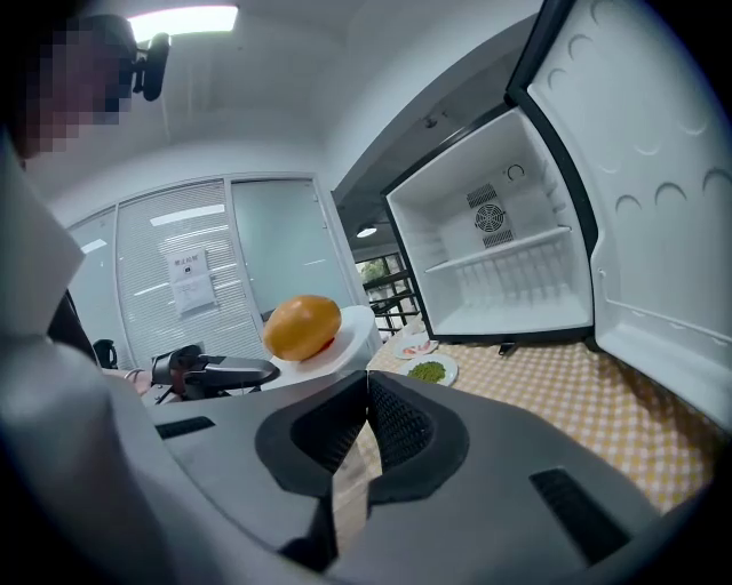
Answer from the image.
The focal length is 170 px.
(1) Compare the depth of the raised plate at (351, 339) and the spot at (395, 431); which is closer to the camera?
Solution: the spot at (395, 431)
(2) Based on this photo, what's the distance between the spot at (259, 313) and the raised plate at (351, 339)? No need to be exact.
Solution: 1.4 metres
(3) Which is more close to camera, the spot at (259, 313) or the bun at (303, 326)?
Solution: the bun at (303, 326)
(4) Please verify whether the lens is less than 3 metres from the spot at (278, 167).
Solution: yep
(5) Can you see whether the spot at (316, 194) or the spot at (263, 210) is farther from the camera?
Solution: the spot at (316, 194)
